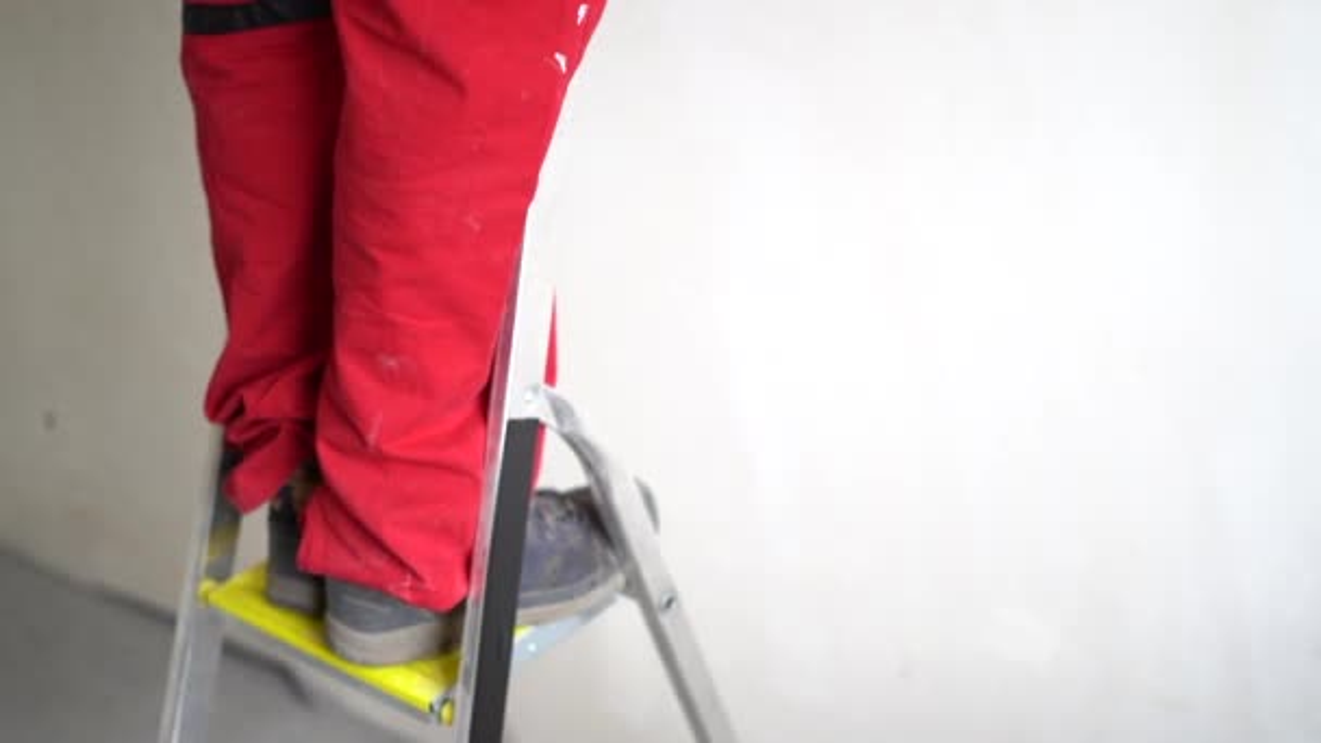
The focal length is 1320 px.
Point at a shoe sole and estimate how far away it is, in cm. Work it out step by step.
Pixel: (450, 631)
Endpoints: (335, 652), (620, 592)
Span in pixels = sqrt((620 - 335)^2 + (652 - 592)^2) = 291 px
True span ≈ 22.6 cm
Depth = focal length * true span / span in pixels = 1320 * 22.6 / 291 = 102.5 cm
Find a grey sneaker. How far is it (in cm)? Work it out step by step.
Pixel: (542, 589)
Endpoints: (331, 646), (648, 494)
Span in pixels = sqrt((648 - 331)^2 + (646 - 494)^2) = 352 px
True span ≈ 29.7 cm
Depth = focal length * true span / span in pixels = 1320 * 29.7 / 352 = 111.4 cm
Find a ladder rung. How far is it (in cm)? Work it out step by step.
Pixel: (383, 681)
Endpoints: (205, 602), (565, 637)
Span in pixels = sqrt((565 - 205)^2 + (637 - 602)^2) = 362 px
True span ≈ 29.4 cm
Depth = focal length * true span / span in pixels = 1320 * 29.4 / 362 = 107.2 cm
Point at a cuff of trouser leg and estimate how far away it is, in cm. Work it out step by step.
Pixel: (370, 559)
Endpoints: (303, 526), (461, 602)
Span in pixels = sqrt((461 - 303)^2 + (602 - 526)^2) = 175 px
True span ≈ 13.1 cm
Depth = focal length * true span / span in pixels = 1320 * 13.1 / 175 = 98.8 cm
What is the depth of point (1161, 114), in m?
1.198
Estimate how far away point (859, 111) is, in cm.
130.2
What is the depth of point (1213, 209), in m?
1.202
